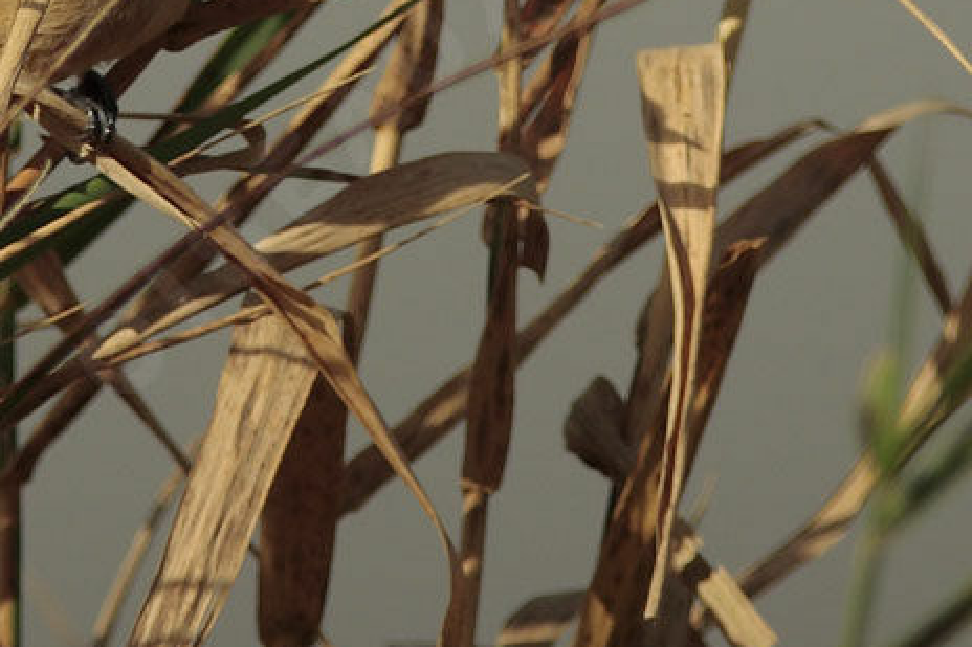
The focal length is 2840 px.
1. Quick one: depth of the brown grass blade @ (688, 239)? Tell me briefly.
Seen from the camera, the brown grass blade @ (688, 239) lies at a depth of 40.2 centimeters.
